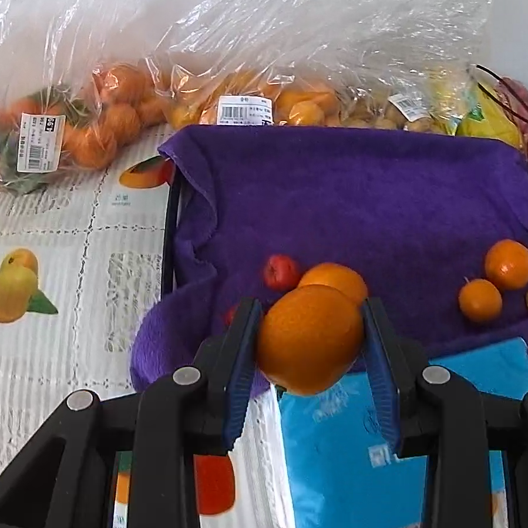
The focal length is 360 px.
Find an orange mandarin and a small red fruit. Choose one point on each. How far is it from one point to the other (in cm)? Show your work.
Orange mandarin: at (310, 340), depth ~ 9.5 cm
Small red fruit: at (281, 272), depth ~ 23.2 cm
Offset in the image plane ~ 2.0 cm
Depth offset = 23.2 - 9.5 = 13.7 cm
Total distance = sqrt(offset in the image plane**2 + depth offset**2) = sqrt(2.0**2 + 13.7**2) = 13.8 cm
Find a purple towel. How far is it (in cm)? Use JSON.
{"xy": [375, 196], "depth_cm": 31.7}
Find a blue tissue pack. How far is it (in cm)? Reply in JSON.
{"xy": [375, 449], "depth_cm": 13.7}
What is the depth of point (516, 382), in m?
0.165
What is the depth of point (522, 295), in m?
0.268
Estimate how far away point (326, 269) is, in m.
0.218
